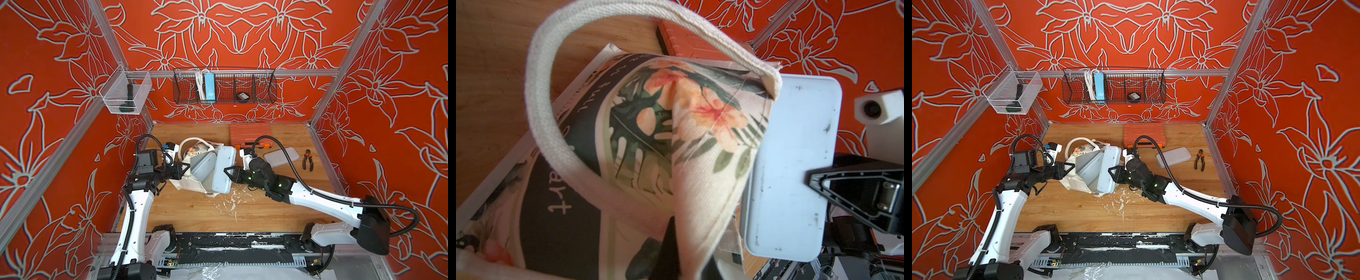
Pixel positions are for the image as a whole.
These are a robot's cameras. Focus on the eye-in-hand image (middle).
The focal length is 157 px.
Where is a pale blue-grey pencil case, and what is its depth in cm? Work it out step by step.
Pixel: (795, 157)
Endpoints: (777, 258), (802, 75)
Apparent span = √((802 - 777)² + (258 - 75)²) = 185 px
True span ≈ 19.4 cm
Distance from the camera = focal length × true span / apparent span = 157 × 19.4 / 185 = 16.5 cm
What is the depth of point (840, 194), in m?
0.17
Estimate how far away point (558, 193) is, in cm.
12.5
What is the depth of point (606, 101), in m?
0.14
